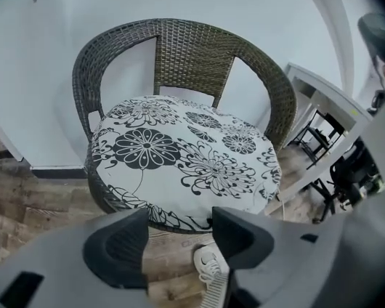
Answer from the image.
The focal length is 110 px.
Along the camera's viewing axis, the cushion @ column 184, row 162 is 14.7 centimeters out.
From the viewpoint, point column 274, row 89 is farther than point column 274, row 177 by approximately 9.8 centimeters.
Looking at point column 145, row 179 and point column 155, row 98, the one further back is point column 155, row 98.
